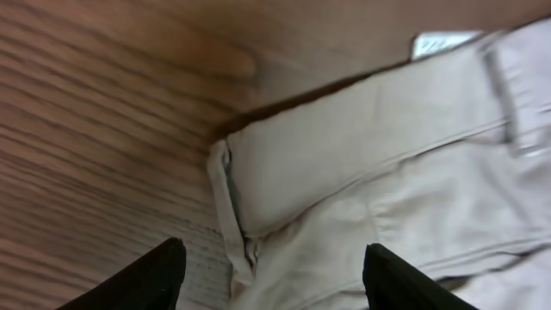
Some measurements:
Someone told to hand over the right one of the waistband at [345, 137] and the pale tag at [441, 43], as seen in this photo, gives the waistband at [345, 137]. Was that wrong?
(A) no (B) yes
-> (B)
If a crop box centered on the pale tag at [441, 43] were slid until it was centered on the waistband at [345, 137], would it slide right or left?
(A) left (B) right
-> (A)
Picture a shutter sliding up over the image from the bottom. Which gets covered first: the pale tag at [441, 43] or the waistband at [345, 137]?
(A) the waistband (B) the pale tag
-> (A)
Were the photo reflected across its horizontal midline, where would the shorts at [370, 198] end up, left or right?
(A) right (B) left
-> (A)
